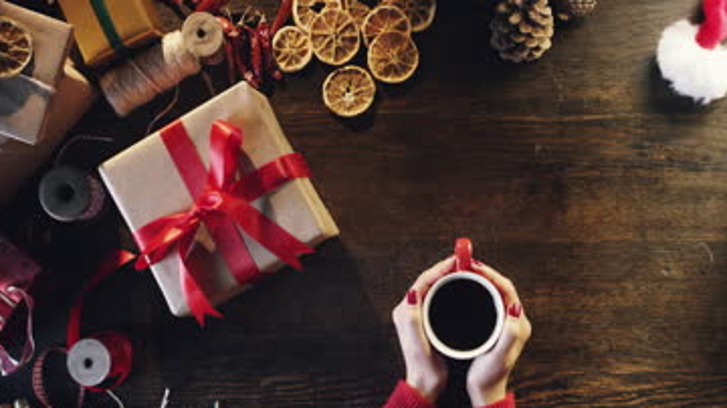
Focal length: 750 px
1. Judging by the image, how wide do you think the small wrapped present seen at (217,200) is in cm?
21.6 centimetres.
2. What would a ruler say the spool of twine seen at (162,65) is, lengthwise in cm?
15.3 centimetres.
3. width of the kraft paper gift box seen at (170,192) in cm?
20.0 centimetres.
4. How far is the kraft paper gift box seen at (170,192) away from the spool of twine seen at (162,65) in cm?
15.7 centimetres.
